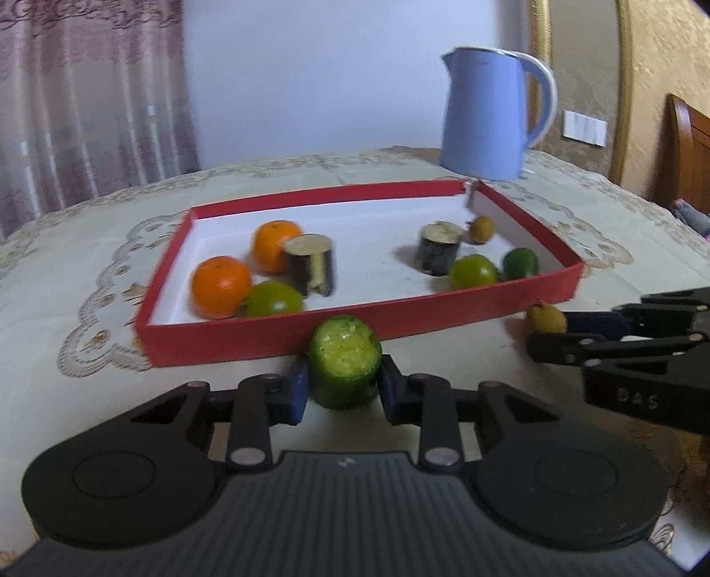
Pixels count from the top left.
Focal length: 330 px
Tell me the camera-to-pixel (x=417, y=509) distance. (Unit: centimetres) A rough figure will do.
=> 5
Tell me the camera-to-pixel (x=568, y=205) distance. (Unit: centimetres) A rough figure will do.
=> 41
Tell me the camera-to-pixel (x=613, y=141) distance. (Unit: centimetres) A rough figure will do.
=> 76
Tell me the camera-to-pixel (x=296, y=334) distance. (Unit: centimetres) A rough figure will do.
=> 17
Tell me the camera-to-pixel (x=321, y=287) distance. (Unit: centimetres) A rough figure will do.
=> 23
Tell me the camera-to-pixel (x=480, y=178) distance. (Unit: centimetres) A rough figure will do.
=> 50
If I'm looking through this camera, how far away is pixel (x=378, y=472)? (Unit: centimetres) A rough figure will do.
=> 6
